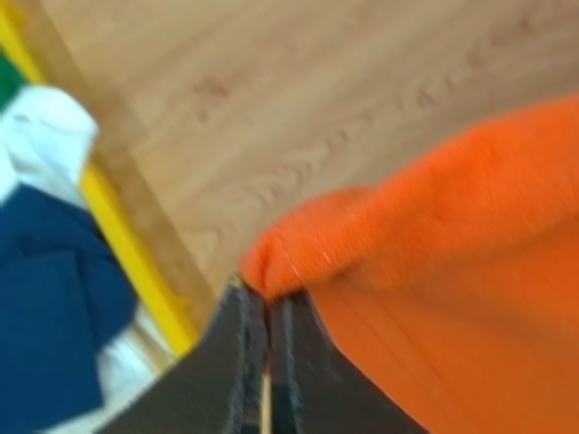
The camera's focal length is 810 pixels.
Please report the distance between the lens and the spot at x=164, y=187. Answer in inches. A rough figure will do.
21
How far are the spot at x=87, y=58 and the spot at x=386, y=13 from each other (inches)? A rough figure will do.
8
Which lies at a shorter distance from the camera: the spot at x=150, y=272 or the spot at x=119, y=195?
spot at x=150, y=272
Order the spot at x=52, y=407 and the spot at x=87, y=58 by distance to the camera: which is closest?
spot at x=52, y=407
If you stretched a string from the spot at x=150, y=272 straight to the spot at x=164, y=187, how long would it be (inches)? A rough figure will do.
3
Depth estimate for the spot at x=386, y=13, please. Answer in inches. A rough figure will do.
20
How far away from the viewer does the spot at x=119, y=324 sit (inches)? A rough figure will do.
19
